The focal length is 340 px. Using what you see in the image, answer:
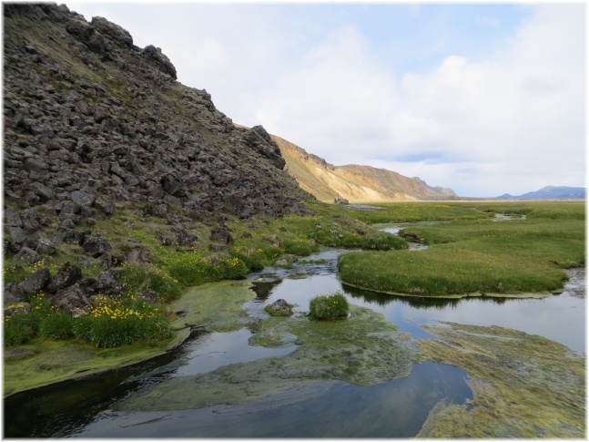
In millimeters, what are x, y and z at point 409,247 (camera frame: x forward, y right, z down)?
(50188, 16687, 3841)

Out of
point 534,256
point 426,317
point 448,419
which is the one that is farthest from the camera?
point 534,256

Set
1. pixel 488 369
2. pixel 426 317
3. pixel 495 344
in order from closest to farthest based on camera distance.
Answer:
1. pixel 488 369
2. pixel 495 344
3. pixel 426 317

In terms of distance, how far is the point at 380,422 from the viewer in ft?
40.2

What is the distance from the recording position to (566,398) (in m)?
13.5

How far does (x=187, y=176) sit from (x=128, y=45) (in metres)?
47.4

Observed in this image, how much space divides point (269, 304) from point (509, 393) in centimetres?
1532

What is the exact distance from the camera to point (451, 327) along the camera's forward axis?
21.5 metres

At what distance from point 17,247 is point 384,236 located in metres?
43.8

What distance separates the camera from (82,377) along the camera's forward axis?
1453cm

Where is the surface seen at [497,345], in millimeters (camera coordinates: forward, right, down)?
(18625, 10960, 6733)

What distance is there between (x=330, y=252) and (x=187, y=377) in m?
33.8

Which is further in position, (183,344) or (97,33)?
(97,33)

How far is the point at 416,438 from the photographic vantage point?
11.3 m

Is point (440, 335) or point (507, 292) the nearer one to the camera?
point (440, 335)

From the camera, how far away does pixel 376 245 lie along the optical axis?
49562 mm

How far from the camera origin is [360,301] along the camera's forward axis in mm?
27797

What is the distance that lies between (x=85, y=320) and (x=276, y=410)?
11.1 metres

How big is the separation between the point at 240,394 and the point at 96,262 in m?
15.7

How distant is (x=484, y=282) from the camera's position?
29641mm

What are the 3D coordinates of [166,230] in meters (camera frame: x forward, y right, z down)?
(35.44, -13.19, 0.94)

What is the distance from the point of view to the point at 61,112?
3972 cm

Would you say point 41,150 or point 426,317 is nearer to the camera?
point 426,317
